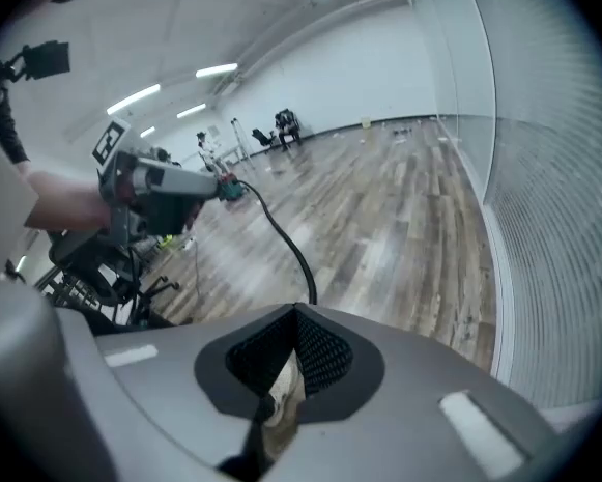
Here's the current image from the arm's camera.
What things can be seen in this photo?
There is a wood-look floor, white walls, ceiling lights, a ribbed translucent panel, a black cable, a person's arm, a device with a square marker, and some chairs.
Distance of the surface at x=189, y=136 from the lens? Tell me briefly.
Around 4.50 m.
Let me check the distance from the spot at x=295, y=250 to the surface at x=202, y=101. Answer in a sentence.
It's about 6.99 m.
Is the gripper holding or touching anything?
It's hard to tell, but something pale and tan shows in the dark opening at the front of the gripper.
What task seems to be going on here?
The task isn't clear, but a person seems to be handling a device with a black and white square marker on it in a mostly empty room.
